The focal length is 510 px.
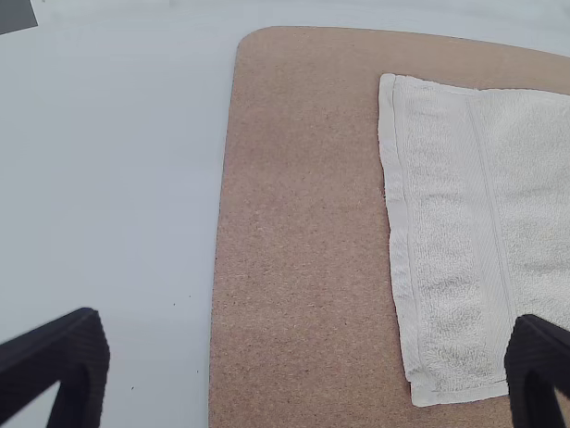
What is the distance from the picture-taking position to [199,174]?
37.7 cm

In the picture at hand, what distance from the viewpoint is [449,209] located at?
360mm

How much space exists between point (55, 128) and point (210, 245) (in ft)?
0.62

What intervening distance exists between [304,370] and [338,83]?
0.794 ft

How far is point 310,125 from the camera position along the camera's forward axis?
398 mm

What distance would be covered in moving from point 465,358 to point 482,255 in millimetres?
79

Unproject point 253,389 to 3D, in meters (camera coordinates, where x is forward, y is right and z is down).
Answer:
(0.296, -0.020, 0.107)

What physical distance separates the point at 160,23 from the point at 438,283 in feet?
1.19

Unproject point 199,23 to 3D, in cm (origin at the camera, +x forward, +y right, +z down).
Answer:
(46.9, -8.7, -18.9)

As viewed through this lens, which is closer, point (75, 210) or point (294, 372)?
point (294, 372)

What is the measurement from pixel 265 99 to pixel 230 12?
5.25 inches

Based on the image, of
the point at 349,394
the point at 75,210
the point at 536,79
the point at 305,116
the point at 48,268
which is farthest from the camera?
the point at 536,79

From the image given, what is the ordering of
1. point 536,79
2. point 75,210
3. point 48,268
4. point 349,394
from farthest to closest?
point 536,79
point 75,210
point 48,268
point 349,394

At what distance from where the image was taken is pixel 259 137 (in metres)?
0.39

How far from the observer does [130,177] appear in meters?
0.38

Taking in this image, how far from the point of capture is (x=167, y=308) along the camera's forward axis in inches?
12.77

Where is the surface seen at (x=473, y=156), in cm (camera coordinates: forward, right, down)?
(38.6, 15.1, -4.7)

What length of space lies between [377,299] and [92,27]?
400 millimetres

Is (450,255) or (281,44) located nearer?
(450,255)

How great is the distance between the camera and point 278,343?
31.1cm

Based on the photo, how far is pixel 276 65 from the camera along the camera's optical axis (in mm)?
435

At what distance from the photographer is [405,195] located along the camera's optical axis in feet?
1.20

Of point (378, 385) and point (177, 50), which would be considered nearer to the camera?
point (378, 385)
